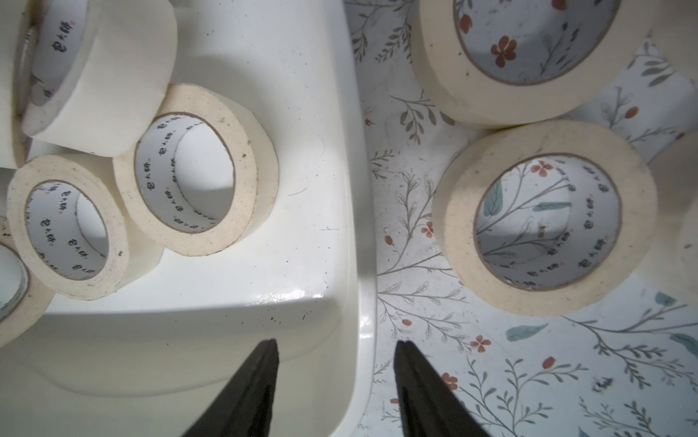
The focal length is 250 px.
I need to move sideways to line up with the roll at (544, 213), and the move is 15.1 cm to the right.
To line the gripper up with the roll at (544, 213) in its own frame, it must move 0.8 cm up.
